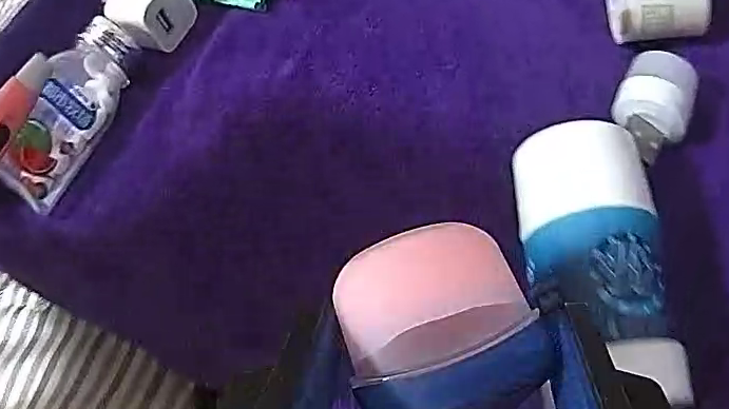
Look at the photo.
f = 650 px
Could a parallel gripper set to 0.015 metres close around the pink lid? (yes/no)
No
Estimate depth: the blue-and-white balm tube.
Close to 0.159 metres.
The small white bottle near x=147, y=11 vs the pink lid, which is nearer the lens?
The pink lid is the nearer one.
